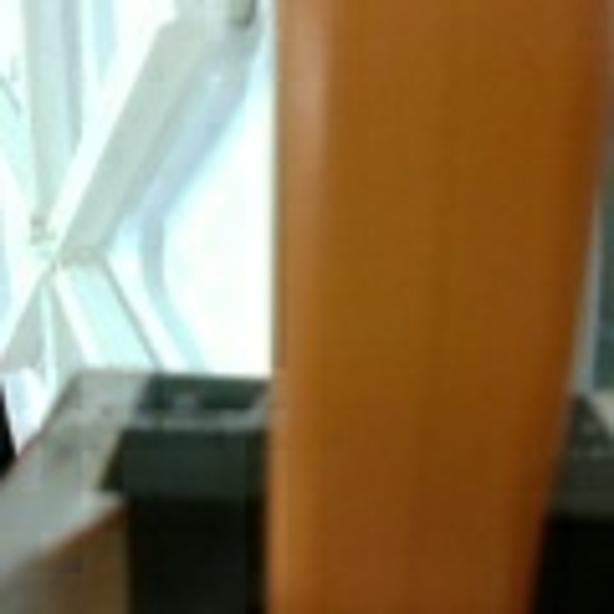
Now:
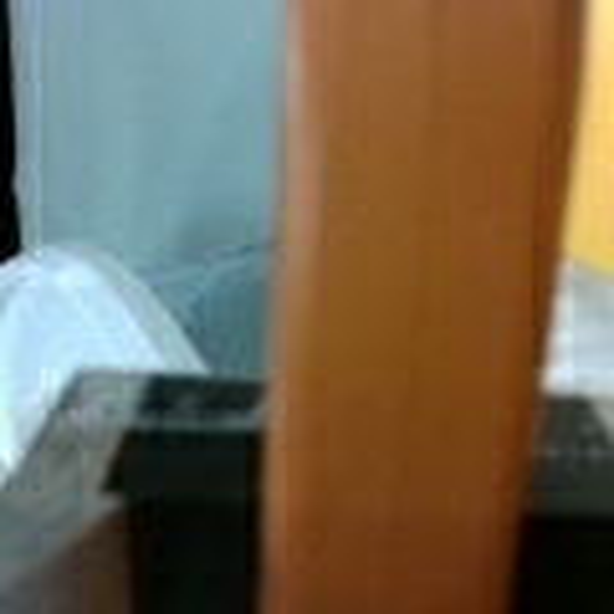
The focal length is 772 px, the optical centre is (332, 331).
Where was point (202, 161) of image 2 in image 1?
out of view
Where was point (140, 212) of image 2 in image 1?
out of view
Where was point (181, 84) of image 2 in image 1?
out of view
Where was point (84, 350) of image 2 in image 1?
out of view
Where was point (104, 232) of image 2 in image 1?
out of view
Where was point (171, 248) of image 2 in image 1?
out of view
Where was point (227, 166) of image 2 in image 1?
out of view
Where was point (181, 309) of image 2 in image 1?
out of view
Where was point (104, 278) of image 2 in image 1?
out of view
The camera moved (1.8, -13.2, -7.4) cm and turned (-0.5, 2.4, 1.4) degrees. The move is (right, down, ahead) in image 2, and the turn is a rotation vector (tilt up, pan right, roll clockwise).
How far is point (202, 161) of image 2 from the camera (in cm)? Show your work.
Match in image 1: out of view, so can't triangulate
Estimated depth ≈ 33.4 cm
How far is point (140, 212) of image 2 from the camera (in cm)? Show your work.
Match in image 1: out of view, so can't triangulate
Estimated depth ≈ 38.8 cm
